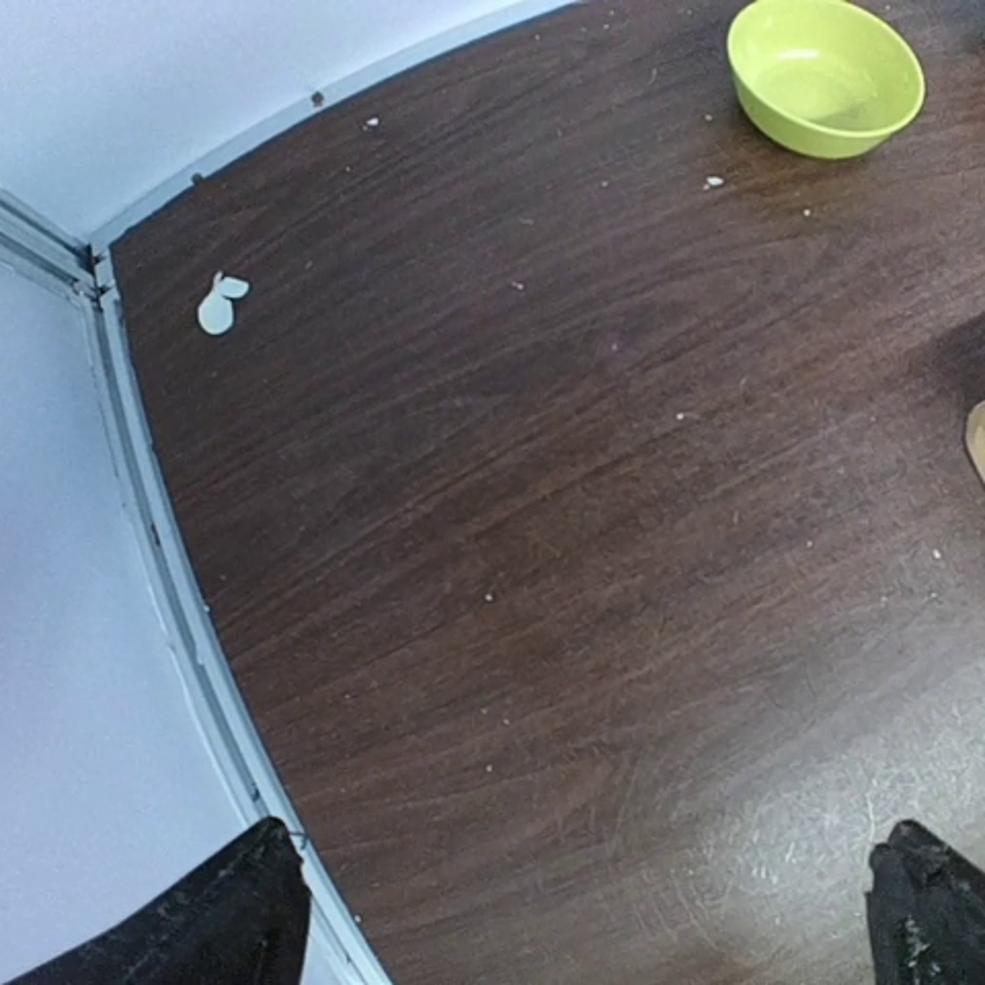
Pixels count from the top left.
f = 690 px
Locate the glossy green bowl at column 830, row 81 first; is the small pale scrap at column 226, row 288 on its left or right side in the image?
(A) left (B) right
A
In this photo, which way must the small pale scrap travel vertically to reach the glossy green bowl at column 830, row 81: up or down?
(A) up (B) down
A
Would the gripper's fingertips be short of the small pale scrap after a 710 millimetres push forward?
(A) Yes (B) No
B
